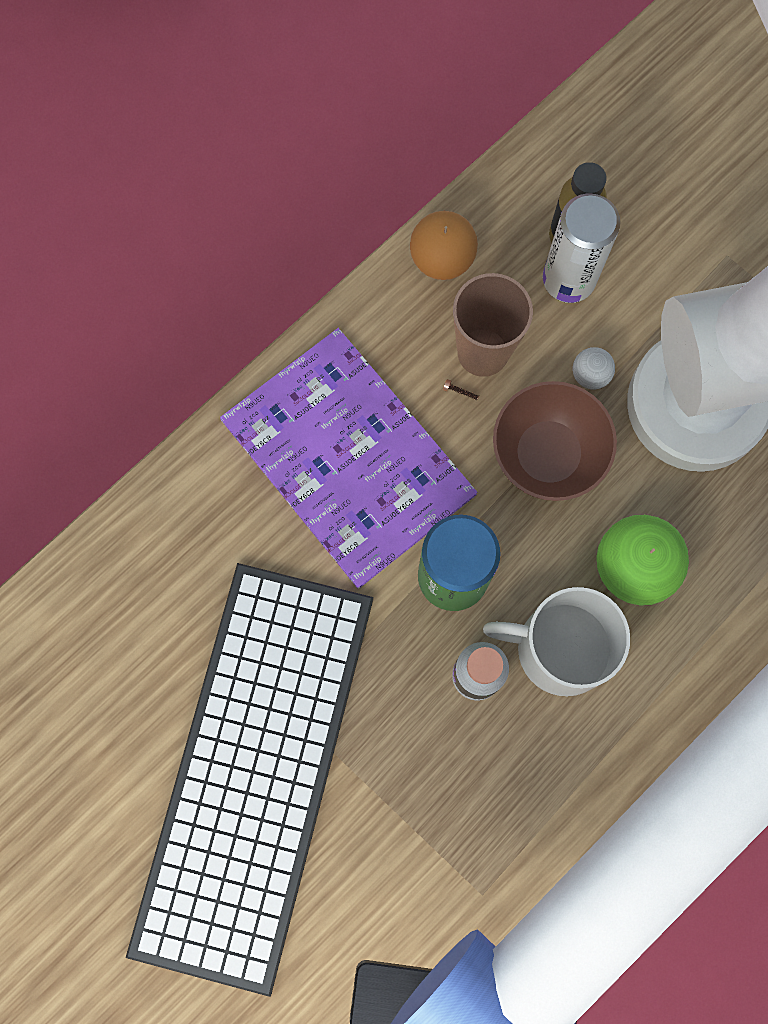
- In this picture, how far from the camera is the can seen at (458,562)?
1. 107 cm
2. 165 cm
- 1.
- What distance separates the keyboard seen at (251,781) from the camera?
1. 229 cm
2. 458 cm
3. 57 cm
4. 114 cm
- 4.
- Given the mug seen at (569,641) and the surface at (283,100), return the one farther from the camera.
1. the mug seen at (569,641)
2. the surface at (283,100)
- 2.
